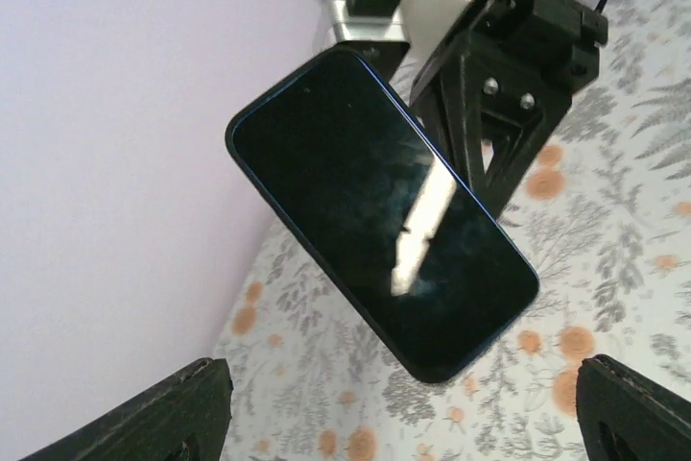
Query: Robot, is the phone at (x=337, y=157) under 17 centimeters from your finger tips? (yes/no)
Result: yes
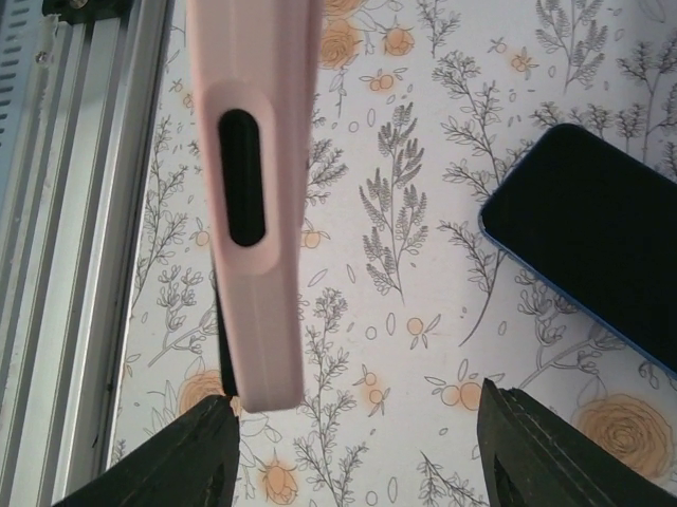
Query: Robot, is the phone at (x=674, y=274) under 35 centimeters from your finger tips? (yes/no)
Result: yes
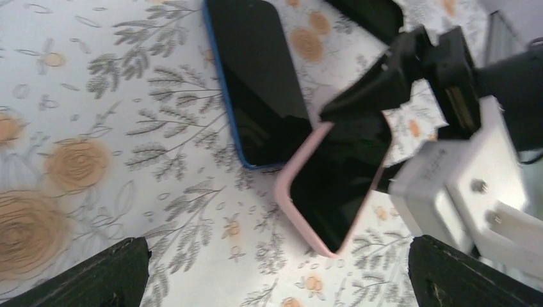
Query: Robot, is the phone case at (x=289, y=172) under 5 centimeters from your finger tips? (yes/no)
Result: no
